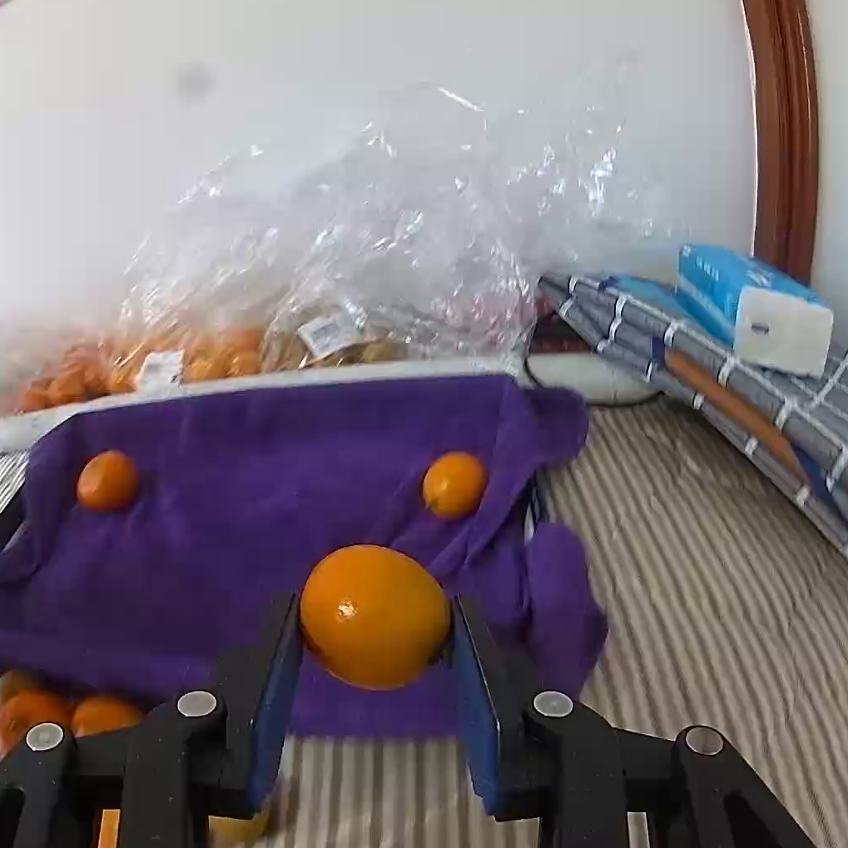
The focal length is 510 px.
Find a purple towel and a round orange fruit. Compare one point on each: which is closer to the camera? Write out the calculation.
Purple towel: pixel (255, 483), depth ≈ 30.1 cm
Round orange fruit: pixel (371, 610), depth ≈ 10.3 cm
Comparison: 10.3 < 30.1
Closer: round orange fruit
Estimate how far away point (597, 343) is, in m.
0.321
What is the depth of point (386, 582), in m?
0.107
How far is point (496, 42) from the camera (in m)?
0.324
